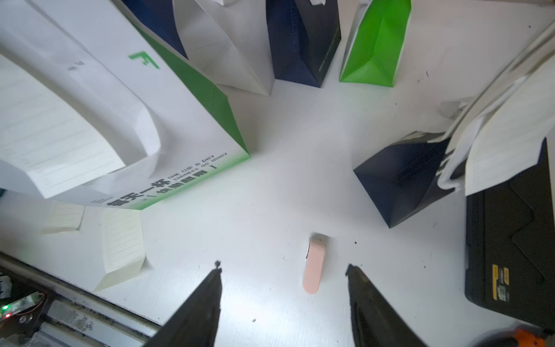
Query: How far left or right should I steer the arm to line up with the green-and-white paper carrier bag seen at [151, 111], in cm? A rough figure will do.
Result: 11 cm left
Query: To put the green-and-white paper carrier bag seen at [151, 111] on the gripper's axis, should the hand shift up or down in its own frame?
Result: up
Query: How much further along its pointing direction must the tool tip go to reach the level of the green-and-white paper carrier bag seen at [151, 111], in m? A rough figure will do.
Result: 0.10 m
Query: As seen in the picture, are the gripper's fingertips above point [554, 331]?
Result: yes
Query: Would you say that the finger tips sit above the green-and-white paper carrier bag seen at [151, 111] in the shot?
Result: no
